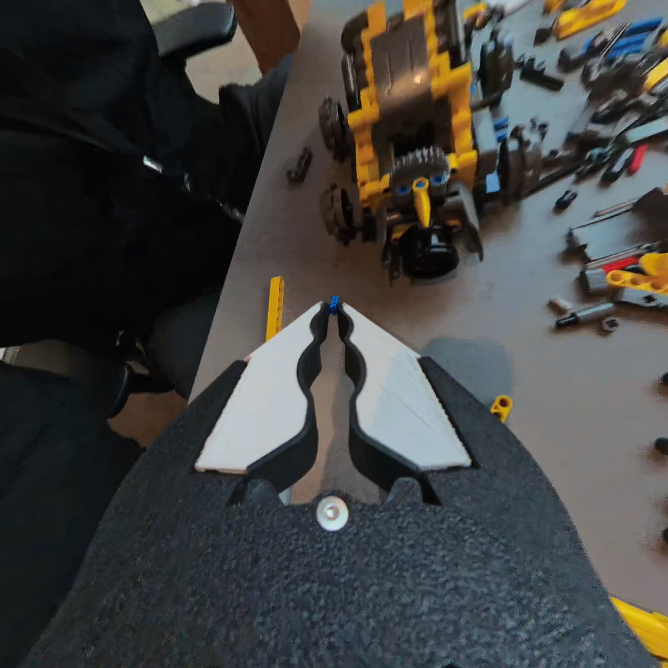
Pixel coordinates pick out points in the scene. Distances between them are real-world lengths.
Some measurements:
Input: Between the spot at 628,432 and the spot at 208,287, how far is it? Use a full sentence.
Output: The spot at 208,287 and the spot at 628,432 are 0.387 m apart.
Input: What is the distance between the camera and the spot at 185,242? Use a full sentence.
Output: The scene depth at the spot at 185,242 is 0.305 m.
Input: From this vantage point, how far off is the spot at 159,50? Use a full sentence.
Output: The camera sees the spot at 159,50 at a depth of 0.431 m.
